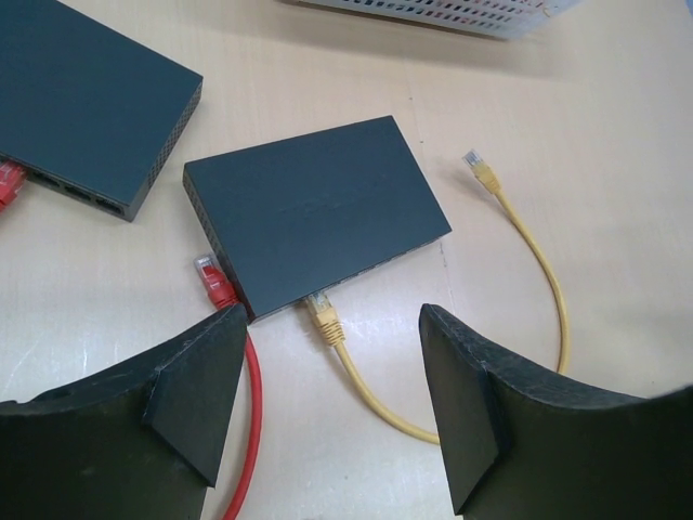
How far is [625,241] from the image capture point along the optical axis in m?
0.427

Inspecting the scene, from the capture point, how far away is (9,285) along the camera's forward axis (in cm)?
20.8

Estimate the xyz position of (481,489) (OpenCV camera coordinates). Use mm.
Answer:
(27, 45, 85)

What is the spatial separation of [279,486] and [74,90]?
0.793ft

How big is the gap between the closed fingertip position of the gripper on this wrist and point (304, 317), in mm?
121

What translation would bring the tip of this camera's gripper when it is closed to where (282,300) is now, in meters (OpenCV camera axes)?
(-0.032, 0.003, 0.088)

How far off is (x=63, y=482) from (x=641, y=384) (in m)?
0.443

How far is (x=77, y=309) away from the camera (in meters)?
0.218

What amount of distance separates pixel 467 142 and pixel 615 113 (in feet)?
0.817

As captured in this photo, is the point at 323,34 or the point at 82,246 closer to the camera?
the point at 82,246

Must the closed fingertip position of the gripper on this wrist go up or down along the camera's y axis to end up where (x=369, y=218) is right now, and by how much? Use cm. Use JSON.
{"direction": "up", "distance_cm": 4.8}

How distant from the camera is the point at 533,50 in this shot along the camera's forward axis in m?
0.462

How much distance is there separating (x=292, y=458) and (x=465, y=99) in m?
0.336

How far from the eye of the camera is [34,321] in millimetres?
208

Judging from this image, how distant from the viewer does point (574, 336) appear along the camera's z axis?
35.9 cm

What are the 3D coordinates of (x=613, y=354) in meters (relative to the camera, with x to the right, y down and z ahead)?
(0.233, 0.078, 0.371)

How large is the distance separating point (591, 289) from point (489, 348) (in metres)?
0.341

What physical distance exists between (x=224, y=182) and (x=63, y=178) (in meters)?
0.079

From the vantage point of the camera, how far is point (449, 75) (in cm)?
39.4

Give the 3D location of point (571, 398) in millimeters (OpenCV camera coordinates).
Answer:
(36, 21, 67)

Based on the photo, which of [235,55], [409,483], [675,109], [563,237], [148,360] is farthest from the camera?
[675,109]

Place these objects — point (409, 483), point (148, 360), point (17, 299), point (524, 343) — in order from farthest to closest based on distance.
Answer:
point (524, 343) > point (409, 483) > point (17, 299) > point (148, 360)

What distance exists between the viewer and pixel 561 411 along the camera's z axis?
53 millimetres

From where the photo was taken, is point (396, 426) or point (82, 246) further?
point (396, 426)

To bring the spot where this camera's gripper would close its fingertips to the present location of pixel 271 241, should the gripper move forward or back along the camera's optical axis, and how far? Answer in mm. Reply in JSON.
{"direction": "forward", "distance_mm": 95}

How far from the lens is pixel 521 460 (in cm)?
6.5

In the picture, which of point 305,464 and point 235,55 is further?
point 235,55
